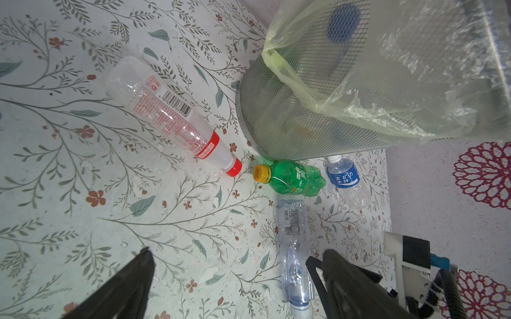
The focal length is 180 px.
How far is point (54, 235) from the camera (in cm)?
18.6
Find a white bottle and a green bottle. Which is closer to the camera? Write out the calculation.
White bottle: pixel (135, 85), depth ≈ 19.6 cm
Green bottle: pixel (293, 178), depth ≈ 32.0 cm
Compare the depths: 19.6 < 32.0
Closer to the camera: white bottle
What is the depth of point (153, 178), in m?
0.25
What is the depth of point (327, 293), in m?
0.09
